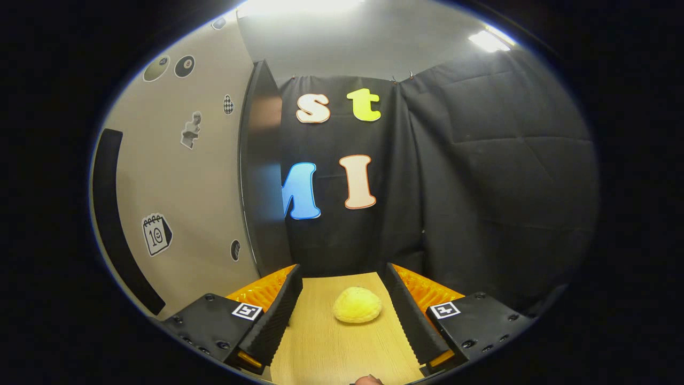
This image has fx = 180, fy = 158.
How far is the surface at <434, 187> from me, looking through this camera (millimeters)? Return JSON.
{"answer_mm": 708}
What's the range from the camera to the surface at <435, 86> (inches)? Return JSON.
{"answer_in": 24.6}
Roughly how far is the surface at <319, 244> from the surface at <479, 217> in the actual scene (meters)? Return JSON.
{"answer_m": 0.736}
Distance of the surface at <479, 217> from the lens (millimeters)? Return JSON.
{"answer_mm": 533}
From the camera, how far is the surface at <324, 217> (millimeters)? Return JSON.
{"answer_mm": 789}
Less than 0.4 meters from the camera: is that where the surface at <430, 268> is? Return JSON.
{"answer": false}
